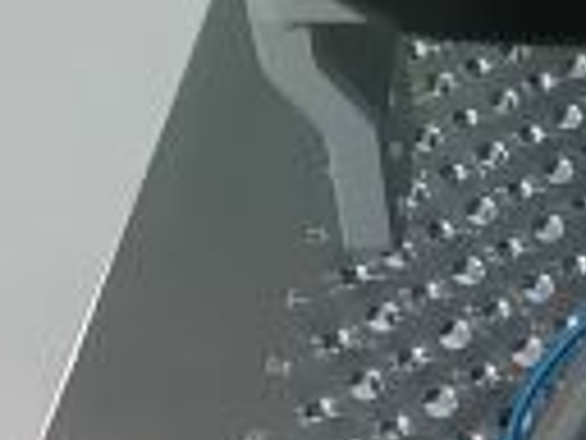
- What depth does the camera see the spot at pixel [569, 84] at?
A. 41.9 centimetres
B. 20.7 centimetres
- A
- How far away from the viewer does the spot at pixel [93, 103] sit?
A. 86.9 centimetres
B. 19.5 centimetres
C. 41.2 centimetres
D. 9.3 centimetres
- C
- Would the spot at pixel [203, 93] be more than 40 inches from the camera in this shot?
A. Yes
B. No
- B
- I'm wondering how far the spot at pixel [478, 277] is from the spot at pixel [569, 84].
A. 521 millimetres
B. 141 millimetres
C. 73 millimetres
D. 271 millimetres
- C
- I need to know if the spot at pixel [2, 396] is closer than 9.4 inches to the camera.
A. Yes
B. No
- B
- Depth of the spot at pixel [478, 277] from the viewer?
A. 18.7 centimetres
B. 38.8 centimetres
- B
